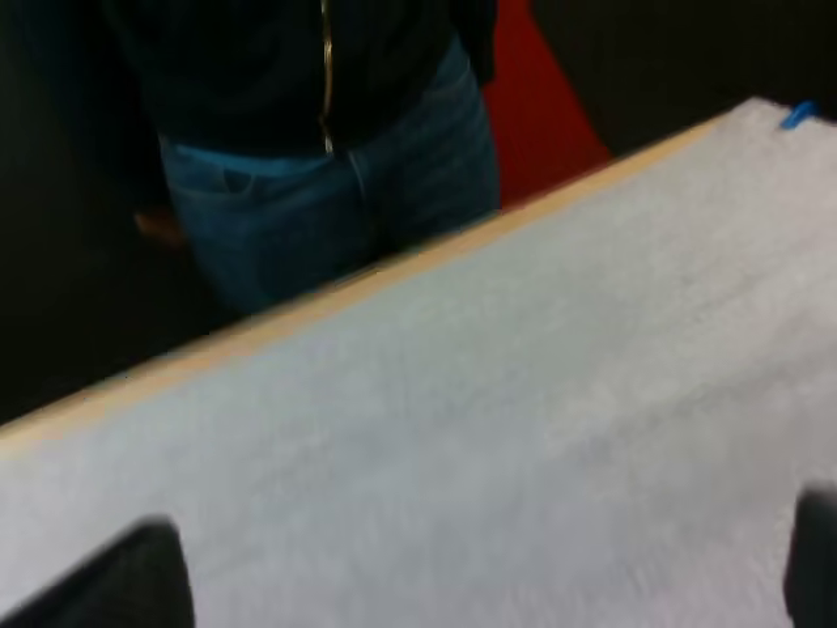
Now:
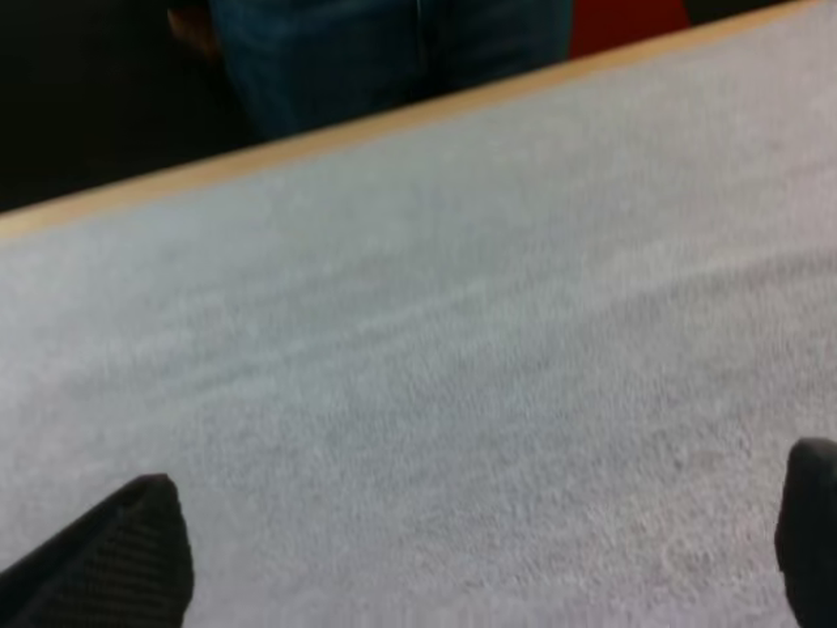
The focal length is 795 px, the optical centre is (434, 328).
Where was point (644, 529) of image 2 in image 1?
out of view
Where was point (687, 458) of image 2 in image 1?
[648, 586]
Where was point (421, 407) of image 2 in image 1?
[418, 568]
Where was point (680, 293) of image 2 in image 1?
[624, 430]
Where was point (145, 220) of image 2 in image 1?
[146, 414]
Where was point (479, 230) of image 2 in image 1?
[445, 389]
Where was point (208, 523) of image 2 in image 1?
out of view
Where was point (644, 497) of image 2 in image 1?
out of view
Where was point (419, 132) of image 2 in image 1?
[380, 298]
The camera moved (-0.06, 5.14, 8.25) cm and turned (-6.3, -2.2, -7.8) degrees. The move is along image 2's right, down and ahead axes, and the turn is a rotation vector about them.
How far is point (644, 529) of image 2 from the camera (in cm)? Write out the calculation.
Match in image 1: out of view, so can't triangulate
Estimated depth ≈ 37.2 cm
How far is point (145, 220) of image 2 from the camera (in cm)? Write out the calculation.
Match in image 1: (146, 414)
Lens distortion: small
Corrected for the turn = (146, 414) rotated by (6.3, 2.2, 7.8) degrees = (178, 289)
Shift in y = 289 - 220 = 69 px
Pixels from centre = 289 - 328 = -39 px
Depth = (focal length * move down - pixels from centre * move ahead) / shift = (795 * 5.14 - (-39) * 8.25) / 69 = (4086.3 - (-321.75)) / 69 = 4408.05 / 69 = 63.9 cm
